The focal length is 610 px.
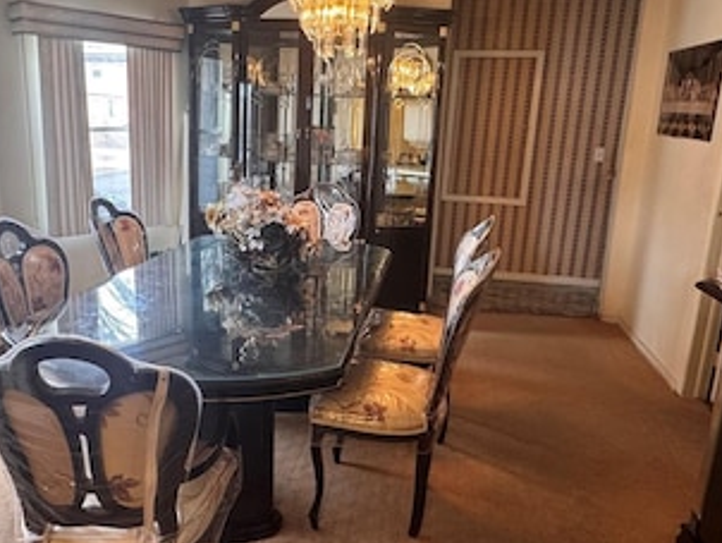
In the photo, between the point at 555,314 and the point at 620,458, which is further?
the point at 555,314

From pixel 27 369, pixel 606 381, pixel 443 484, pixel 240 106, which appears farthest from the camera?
pixel 240 106

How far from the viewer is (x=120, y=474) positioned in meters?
1.36

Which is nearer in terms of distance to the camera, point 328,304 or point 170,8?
point 328,304

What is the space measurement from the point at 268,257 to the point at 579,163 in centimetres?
406

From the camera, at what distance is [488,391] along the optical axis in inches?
135

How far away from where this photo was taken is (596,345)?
424 centimetres

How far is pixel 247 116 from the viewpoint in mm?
4478

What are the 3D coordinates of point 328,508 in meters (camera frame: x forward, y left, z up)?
(2.35, 0.14, -0.90)

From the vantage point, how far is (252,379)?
1611mm

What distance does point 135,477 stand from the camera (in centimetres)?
137

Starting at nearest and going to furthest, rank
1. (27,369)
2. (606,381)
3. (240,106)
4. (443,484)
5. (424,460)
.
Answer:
(27,369) → (424,460) → (443,484) → (606,381) → (240,106)

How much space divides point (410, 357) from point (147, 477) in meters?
1.51

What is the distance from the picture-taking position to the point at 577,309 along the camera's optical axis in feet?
16.6

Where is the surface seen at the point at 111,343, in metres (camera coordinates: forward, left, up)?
(1.77, 0.75, -0.21)

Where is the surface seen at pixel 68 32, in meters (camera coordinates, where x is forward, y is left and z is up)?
(3.79, 1.90, 1.54)

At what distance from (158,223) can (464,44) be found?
3079mm

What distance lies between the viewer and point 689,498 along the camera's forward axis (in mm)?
2557

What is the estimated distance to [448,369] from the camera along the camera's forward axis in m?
2.16

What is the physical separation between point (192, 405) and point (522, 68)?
493cm

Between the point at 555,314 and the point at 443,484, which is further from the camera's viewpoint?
the point at 555,314

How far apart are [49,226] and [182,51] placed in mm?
1709

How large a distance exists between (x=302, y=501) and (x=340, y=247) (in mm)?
1180
